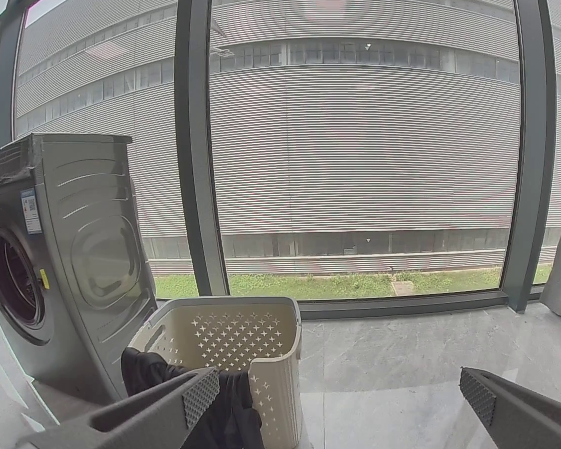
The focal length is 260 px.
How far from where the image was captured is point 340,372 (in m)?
0.797

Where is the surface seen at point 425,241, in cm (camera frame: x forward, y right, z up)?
(103.7, 64.5, -7.4)

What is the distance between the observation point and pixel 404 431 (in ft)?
1.709

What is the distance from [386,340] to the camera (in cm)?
91.4

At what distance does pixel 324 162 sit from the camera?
102.5 centimetres

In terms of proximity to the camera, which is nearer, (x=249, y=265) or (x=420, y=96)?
(x=420, y=96)

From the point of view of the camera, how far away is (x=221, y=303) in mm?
706

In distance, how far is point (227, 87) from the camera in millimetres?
1008

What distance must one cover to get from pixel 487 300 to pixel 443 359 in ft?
1.632

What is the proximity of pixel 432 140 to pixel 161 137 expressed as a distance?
45.73 inches

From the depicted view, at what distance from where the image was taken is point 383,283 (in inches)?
43.89

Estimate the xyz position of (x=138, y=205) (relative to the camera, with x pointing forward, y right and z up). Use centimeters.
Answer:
(119.5, -67.9, 9.4)

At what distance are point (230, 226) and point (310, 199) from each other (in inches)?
14.54

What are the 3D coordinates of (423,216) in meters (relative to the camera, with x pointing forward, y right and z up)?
(1.009, 0.614, 0.043)

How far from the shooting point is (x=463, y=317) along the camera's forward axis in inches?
37.65

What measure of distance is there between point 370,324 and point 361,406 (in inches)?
17.56

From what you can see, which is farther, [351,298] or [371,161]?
[351,298]

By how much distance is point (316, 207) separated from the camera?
1074mm

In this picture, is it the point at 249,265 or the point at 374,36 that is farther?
the point at 249,265

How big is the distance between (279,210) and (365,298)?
576mm

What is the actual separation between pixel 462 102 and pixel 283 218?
916mm
